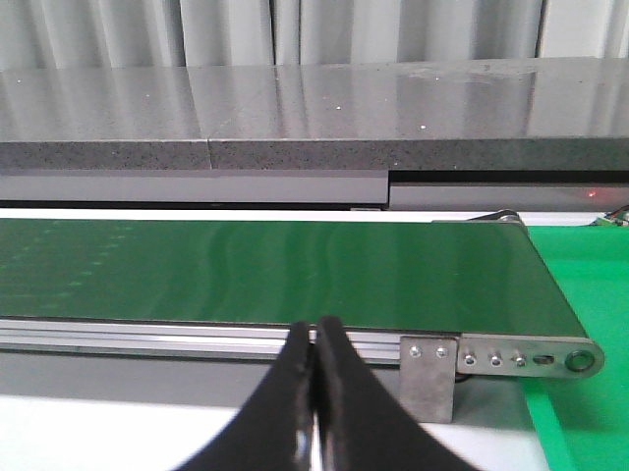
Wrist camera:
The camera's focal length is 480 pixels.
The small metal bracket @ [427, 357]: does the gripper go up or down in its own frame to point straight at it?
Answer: down
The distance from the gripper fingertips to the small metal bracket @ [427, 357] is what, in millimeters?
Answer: 193
